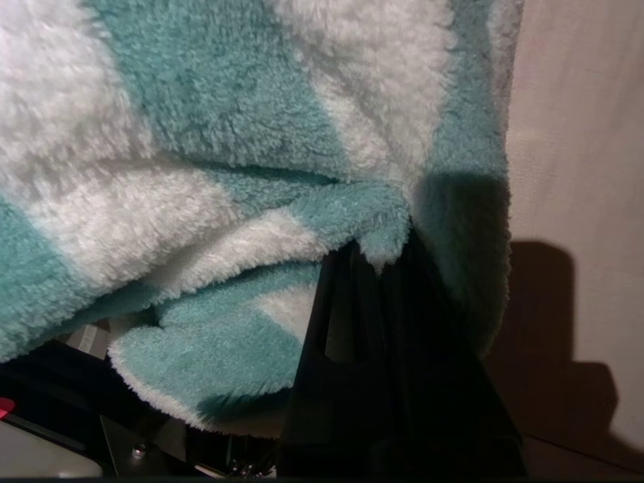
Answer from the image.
Query: Depth reading at point (585, 86)? Tell me briefly.
Result: 160 mm or so.
Query: What distance is point (563, 260) from the camera at? Answer in a sentence.
Result: That's 165 mm.
Query: What's the length of the vector from point (563, 260) to point (625, 448)? Tell me briefly.
Result: 78 mm or so.
Query: Estimate the distance between the camera and point (564, 224). Tell me briefly.
Result: Depth: 164 mm.
